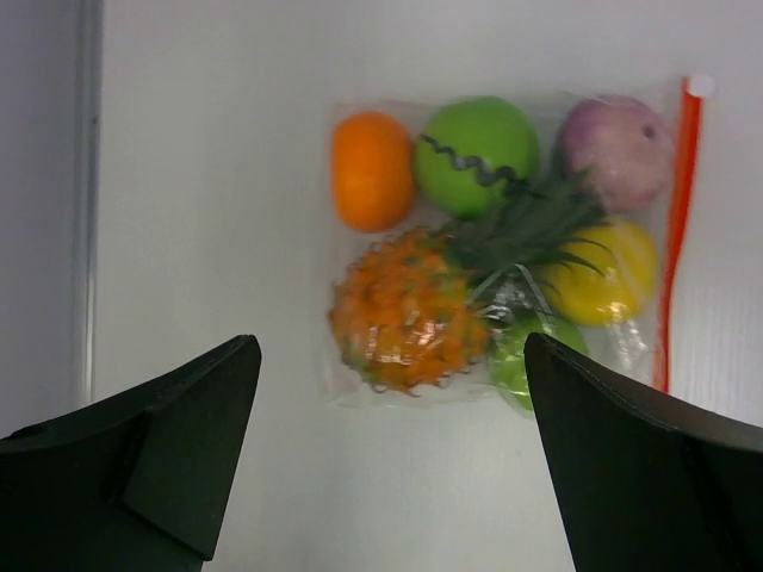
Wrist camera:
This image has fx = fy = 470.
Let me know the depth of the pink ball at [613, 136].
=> 27.9 centimeters
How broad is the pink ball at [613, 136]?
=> 7.6 centimeters
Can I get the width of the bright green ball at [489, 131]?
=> 7.9 centimeters
